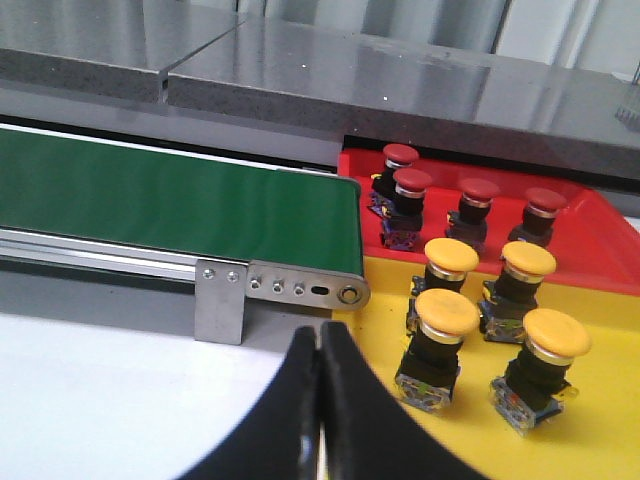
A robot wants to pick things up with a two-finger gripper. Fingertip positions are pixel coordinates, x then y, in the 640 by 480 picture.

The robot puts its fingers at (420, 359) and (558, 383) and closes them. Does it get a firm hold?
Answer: No

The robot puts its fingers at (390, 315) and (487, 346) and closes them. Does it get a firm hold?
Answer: Yes

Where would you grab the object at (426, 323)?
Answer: [[390, 326], [484, 362]]

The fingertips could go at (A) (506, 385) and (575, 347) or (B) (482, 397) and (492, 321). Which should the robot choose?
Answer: A

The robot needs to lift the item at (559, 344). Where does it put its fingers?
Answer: [[493, 340], [591, 391]]

